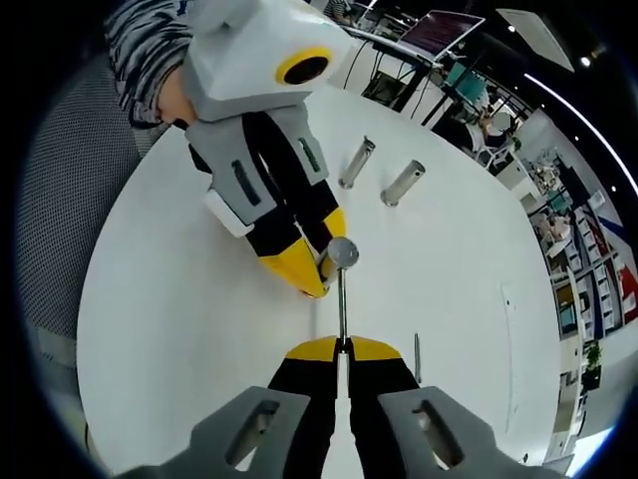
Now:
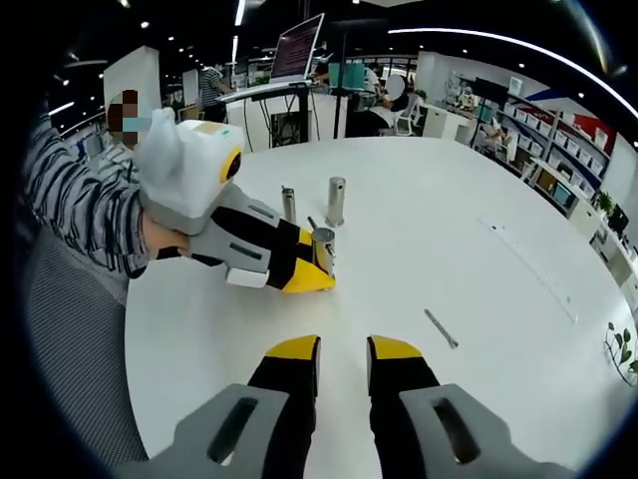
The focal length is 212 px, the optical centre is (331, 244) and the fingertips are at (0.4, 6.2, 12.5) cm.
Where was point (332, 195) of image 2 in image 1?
[404, 176]
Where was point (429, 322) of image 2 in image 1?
[411, 348]
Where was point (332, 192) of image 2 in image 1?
[406, 173]
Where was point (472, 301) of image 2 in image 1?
[453, 353]
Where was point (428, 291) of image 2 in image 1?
[424, 322]
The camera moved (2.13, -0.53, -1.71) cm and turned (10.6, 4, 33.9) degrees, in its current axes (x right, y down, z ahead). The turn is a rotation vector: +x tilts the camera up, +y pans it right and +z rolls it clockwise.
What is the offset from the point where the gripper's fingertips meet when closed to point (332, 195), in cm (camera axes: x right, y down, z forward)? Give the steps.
Same point in image 1: (404, 176)
Lens distortion: too large to triangulate
Depth by eye ≈ 25.3 cm
Right of the camera = (x - centre x) × depth / focal length = (332 - 331) × 25.3 / 212 = 0.1 cm
Down from the camera = (y - centre y) × depth / focal length = (195 - 244) × 25.3 / 212 = -5.8 cm
From the fingertips = (right, down, depth) - fingertips = (0.1, -5.8, 25.3) - (0.4, 6.2, 12.5) = (-0.3, -12.0, 12.8) cm
Would closing now pinch that exact spot? no
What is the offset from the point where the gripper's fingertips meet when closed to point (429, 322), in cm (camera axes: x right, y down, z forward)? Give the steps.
Same point in image 1: (411, 348)
Lens distortion: too large to triangulate
Depth by eye ≈ 18.4 cm
Right of the camera ≈ 9.7 cm
Down from the camera ≈ 7.8 cm
From the fingertips = (right, down, depth) - fingertips = (9.7, 7.8, 18.4) - (0.4, 6.2, 12.5) = (9.3, 1.6, 5.9) cm
Would closing now pinch that exact spot? no
